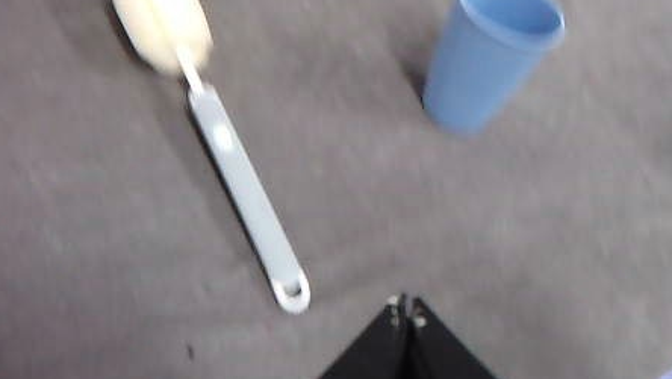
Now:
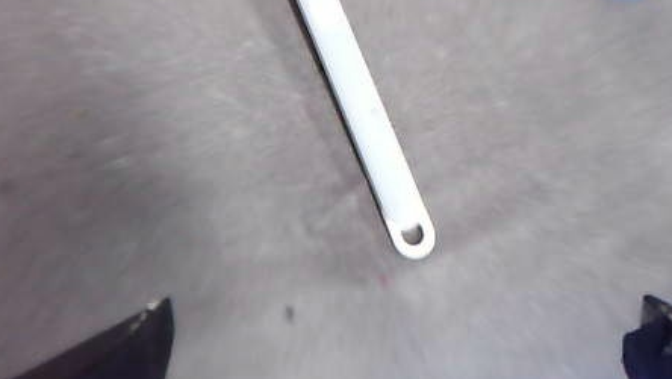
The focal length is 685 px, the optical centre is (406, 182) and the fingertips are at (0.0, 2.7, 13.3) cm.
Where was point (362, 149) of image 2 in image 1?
[253, 234]
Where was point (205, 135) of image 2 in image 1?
[125, 227]
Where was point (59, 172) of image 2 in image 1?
[8, 254]
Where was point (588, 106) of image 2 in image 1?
[433, 204]
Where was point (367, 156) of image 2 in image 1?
[256, 239]
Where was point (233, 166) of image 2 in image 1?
[147, 248]
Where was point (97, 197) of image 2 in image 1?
[36, 271]
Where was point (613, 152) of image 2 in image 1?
[454, 234]
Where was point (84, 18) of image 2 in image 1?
[34, 149]
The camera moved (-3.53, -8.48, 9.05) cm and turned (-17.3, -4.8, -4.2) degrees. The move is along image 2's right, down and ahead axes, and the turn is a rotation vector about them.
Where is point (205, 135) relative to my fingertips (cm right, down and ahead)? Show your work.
Same point in image 1: (125, 227)
Lens distortion: small
With the camera's turn undone = (125, 227) rotated by (17.3, 4.8, 4.2) degrees = (188, 0)
Shift in y = 0 - 135 = -135 px
Pixels from centre = 0 - 182 = -182 px
Depth = (focal length * move down - pixels from centre * move ahead) / shift = (685 * (-8.48) - (-182) * 9.05) / (-135) = (-5808.8 - (-1647.1)) / (-135) = -4161.7 / (-135) = 30.8 cm
Right of the camera = (x - centre x) * depth / focal length = (205 - 406) * 30.8 / 685 = -9.0 cm
Down from the camera = (y - centre y) * depth / focal length = (135 - 182) * 30.8 / 685 = -2.1 cm
Offset = (right, down, depth) - fingertips = (-9.0, -2.1, 30.8) - (0.0, 2.7, 13.3) = (-9.0, -4.8, 17.5) cm
Is that point where the fingertips would close? no
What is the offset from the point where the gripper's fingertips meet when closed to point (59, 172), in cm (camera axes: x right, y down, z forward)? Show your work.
Same point in image 1: (8, 254)
Lens distortion: small
With the camera's turn undone = (8, 254) rotated by (17.3, 4.8, 4.2) degrees = (78, 20)
Shift in y = 20 - 172 = -152 px
Pixels from centre = 20 - 182 = -162 px
Depth = (focal length * move down - pixels from centre * move ahead) / shift = (685 * (-8.48) - (-162) * 9.05) / (-152) = (-5808.8 - (-1466.1)) / (-152) = -4342.7 / (-152) = 28.6 cm
Right of the camera = (x - centre x) * depth / focal length = (59 - 406) * 28.6 / 685 = -14.5 cm
Down from the camera = (y - centre y) * depth / focal length = (172 - 182) * 28.6 / 685 = -0.4 cm
Offset = (right, down, depth) - fingertips = (-14.5, -0.4, 28.6) - (0.0, 2.7, 13.3) = (-14.5, -3.1, 15.3) cm
Is that point where the fingertips would close? no
